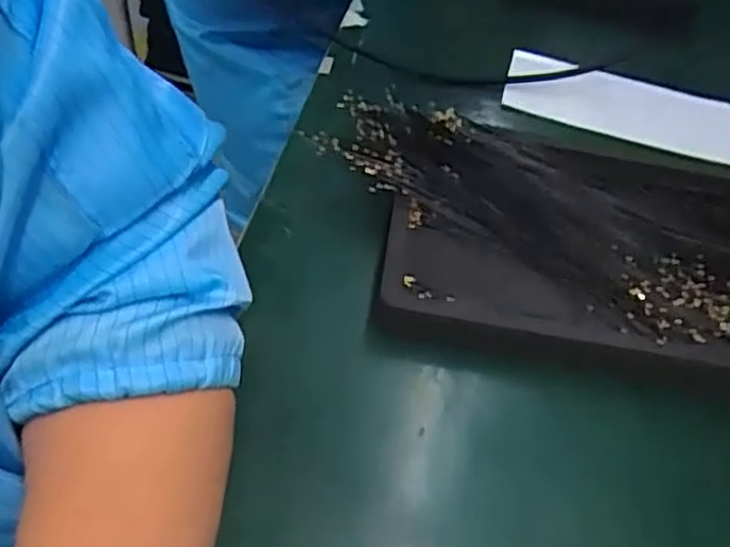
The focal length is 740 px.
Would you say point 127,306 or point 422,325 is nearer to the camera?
point 127,306

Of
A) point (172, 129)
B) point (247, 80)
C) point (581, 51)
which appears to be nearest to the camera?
point (172, 129)

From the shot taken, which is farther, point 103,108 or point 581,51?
point 581,51

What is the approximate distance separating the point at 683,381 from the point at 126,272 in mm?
262

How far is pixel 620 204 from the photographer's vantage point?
1.376ft

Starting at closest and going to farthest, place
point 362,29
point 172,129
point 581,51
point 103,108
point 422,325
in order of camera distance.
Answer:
point 103,108
point 172,129
point 422,325
point 362,29
point 581,51

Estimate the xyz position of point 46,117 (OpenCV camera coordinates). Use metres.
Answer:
(-0.090, -0.044, 0.210)

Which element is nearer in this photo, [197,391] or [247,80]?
[197,391]

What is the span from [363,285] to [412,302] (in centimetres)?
3.7

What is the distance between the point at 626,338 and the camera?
360 millimetres

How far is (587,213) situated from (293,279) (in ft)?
0.545

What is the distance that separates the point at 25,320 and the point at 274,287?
177 millimetres

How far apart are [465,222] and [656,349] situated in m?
0.119

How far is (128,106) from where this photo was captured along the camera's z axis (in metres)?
0.225

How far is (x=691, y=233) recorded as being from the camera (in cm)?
41.2

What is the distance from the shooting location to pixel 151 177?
9.26 inches

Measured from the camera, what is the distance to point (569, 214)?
41.1 centimetres

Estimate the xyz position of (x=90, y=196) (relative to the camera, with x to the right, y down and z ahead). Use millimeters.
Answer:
(-84, -23, 226)

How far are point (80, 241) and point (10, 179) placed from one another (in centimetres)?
3.0

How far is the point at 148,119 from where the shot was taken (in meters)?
0.231

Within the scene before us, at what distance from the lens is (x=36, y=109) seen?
20.8 cm

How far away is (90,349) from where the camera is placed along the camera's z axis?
231 mm

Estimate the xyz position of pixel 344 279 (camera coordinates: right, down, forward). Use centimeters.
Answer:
(-1.1, 0.3, 39.6)
